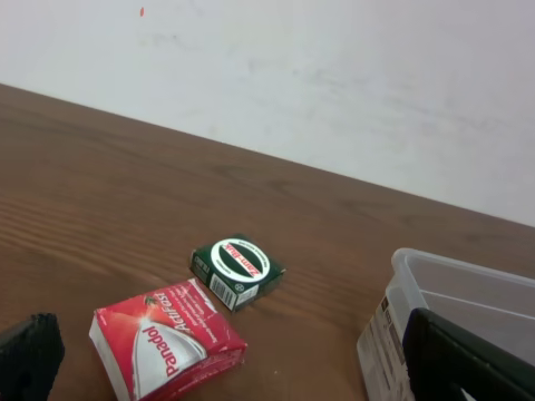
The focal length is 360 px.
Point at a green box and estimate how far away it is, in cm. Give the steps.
Pixel: (233, 266)
Edge pixels: (212, 244), (262, 295)
Size in the image = √((262 - 212)² + (295 - 244)²) = 71 px
Physical size ≈ 6.5 cm
Distance from the camera = focal length × physical size / size in the image = 360 × 6.5 / 71 = 33.0 cm
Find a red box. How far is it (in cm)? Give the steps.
Pixel: (168, 343)
Edge pixels: (105, 367), (221, 316)
Size in the image = √((221 - 105)² + (367 - 316)²) = 127 px
Physical size ≈ 8.3 cm
Distance from the camera = focal length × physical size / size in the image = 360 × 8.3 / 127 = 23.5 cm
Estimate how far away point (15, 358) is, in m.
0.075
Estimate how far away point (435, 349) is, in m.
0.073
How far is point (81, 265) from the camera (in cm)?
31.8
